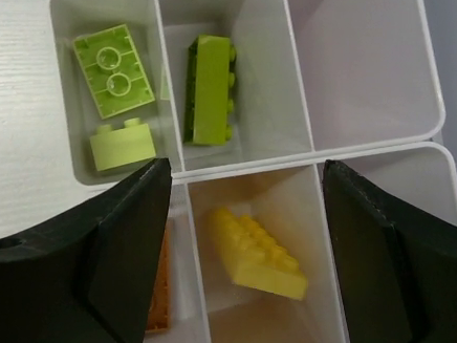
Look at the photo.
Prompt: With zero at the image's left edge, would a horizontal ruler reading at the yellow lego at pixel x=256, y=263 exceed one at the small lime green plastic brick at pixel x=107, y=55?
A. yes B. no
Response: A

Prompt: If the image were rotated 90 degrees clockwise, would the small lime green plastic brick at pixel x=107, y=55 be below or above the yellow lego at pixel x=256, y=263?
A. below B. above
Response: B

